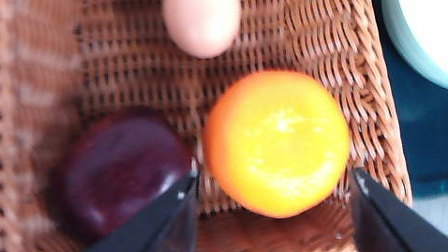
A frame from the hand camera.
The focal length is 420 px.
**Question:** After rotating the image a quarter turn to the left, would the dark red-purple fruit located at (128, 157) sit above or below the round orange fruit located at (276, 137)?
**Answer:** below

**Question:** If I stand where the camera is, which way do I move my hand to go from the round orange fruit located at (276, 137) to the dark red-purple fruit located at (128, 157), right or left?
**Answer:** left

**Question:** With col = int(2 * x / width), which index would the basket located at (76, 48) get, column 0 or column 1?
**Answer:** column 0

